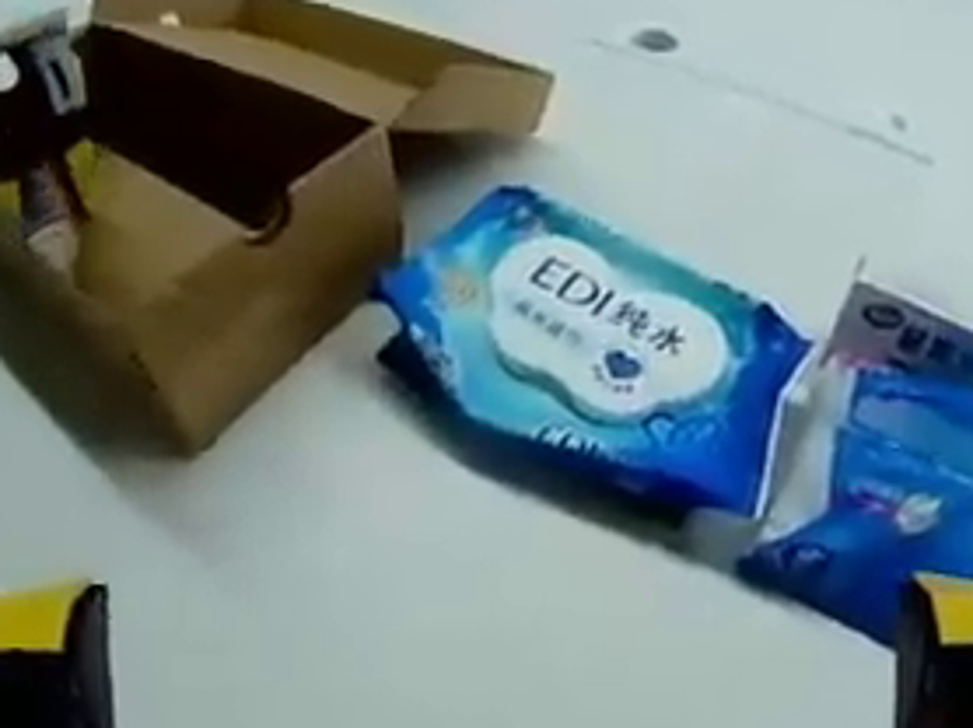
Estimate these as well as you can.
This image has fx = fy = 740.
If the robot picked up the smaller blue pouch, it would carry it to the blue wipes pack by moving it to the left in the frame.
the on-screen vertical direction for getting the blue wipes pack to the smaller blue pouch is down
